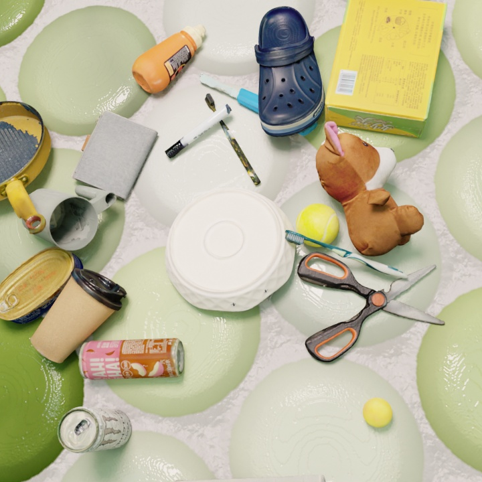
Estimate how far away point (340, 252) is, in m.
0.886
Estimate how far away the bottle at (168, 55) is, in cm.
104.8
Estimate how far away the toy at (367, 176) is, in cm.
89.0
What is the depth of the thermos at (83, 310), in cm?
93.2
